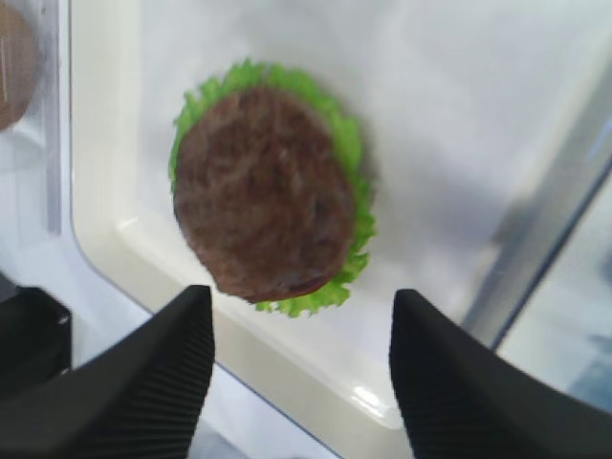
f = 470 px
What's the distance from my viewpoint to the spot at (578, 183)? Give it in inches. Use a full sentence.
Looking through the camera, the spot at (578, 183) is about 6.5 inches away.
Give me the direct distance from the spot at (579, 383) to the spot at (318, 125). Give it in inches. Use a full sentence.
The segment joining the spot at (579, 383) and the spot at (318, 125) has a length of 5.8 inches.
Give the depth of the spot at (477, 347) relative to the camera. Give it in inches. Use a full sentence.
The camera is separated from the spot at (477, 347) by 3.5 inches.
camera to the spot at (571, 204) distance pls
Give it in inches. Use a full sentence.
Looking through the camera, the spot at (571, 204) is about 6.6 inches away.
